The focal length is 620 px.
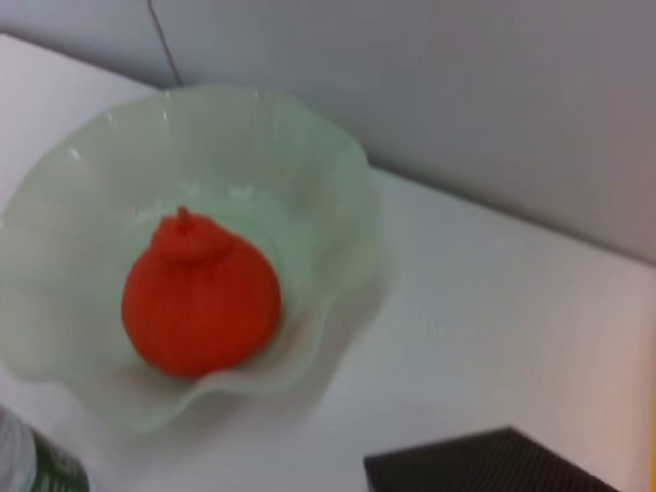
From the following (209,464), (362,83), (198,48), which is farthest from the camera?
(198,48)

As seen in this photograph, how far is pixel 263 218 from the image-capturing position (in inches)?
15.86

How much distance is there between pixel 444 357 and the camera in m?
0.344

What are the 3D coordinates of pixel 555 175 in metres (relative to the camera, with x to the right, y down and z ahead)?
(0.124, -0.041, 0.353)

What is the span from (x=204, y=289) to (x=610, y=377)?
0.217 metres

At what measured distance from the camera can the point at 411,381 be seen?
337mm

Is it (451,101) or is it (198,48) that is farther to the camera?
(198,48)

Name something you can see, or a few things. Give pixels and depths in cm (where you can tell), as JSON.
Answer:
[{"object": "holder", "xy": [482, 465]}, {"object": "plate", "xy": [338, 163], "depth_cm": 38.6}]

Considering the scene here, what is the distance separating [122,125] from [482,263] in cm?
24.2

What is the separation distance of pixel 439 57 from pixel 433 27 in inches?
0.72

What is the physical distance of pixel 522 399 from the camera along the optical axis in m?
0.328

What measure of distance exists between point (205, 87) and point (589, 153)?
0.241 m

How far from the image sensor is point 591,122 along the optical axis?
314mm

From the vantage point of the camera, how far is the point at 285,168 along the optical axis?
40.8 cm

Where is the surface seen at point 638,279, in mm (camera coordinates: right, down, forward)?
(176, 18, 364)

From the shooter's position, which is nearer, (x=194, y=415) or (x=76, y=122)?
(x=194, y=415)

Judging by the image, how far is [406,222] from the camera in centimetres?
39.6

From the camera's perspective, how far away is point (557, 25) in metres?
0.282
